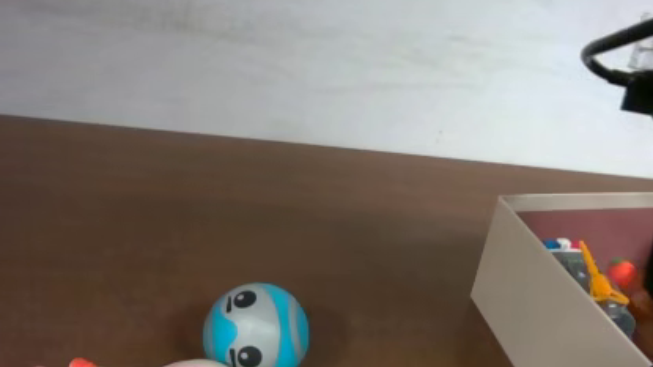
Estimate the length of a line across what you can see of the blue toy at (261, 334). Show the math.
Real size ≈ 5.6 cm
Edges: (215, 302), (299, 360)
Size in the image = √((299 − 215)² + (360 − 302)²) = 102 px
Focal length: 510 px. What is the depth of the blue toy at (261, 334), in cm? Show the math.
Depth = focal length × real size ÷ size in the image = 510 × 5.6 ÷ 102 = 28.0 cm
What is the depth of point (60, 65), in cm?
54.5
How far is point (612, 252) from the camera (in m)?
0.41
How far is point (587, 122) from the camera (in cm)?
64.5
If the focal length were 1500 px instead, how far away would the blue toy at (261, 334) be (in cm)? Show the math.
Depth = focal length × real size ÷ size in the image = 1500 × 5.6 ÷ 102 = 82.4 cm
